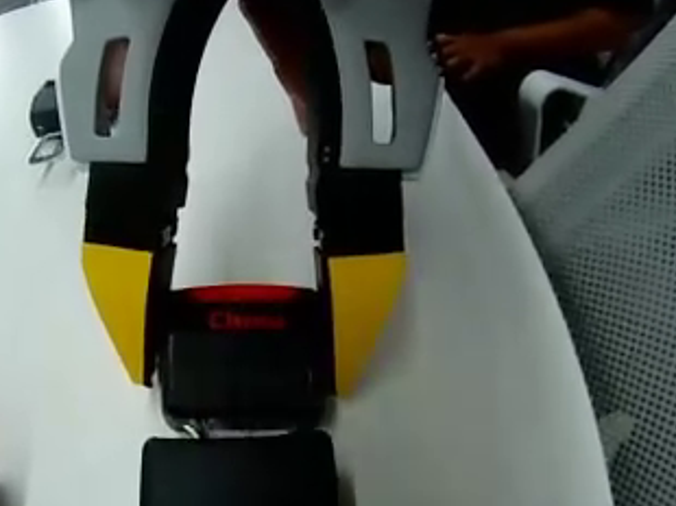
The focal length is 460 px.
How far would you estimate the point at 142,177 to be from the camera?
11.3 cm

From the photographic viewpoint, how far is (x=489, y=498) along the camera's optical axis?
0.419 ft

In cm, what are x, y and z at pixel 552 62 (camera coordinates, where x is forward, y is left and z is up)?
(65.0, -35.1, 32.7)

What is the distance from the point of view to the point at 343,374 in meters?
0.135

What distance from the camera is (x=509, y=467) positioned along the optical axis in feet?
0.446

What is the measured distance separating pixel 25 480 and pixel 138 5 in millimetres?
143

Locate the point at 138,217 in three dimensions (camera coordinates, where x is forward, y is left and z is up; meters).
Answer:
(0.114, 0.051, 0.011)

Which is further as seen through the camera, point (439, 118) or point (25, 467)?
point (439, 118)

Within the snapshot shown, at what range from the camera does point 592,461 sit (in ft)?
0.467

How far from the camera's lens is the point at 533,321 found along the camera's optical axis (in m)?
0.179

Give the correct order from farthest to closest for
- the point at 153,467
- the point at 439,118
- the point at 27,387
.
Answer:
the point at 439,118 → the point at 27,387 → the point at 153,467

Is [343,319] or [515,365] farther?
[515,365]

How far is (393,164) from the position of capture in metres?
0.121

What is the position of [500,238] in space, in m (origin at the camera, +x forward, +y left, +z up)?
(0.208, -0.076, 0.010)

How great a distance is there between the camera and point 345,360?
0.438ft

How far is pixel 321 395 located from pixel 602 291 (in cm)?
15.6

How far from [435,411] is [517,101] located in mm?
658

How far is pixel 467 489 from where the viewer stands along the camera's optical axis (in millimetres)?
129

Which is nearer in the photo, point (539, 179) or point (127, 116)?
point (127, 116)

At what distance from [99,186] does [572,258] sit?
212 millimetres

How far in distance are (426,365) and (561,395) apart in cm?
5.8

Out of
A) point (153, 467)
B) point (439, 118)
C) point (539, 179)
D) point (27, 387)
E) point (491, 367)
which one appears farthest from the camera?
point (439, 118)
